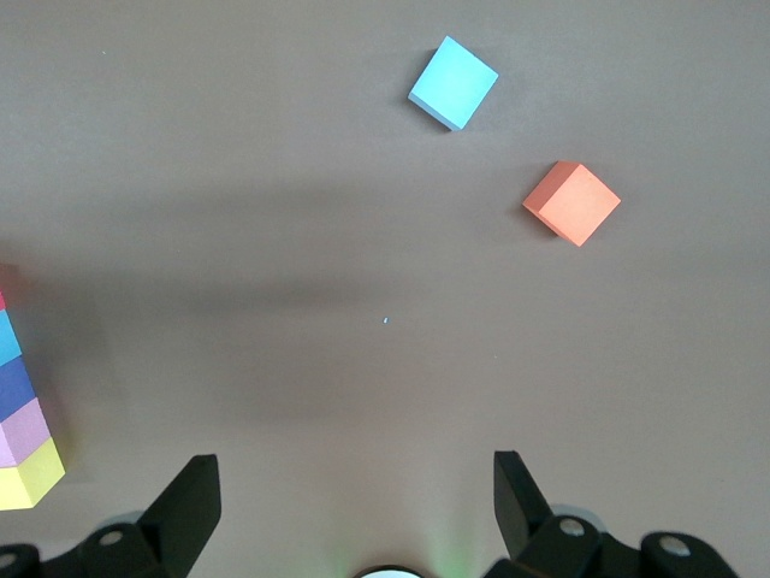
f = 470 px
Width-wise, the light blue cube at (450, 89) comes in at 6.0 centimetres.
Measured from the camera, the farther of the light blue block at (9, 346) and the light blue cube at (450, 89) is the light blue block.
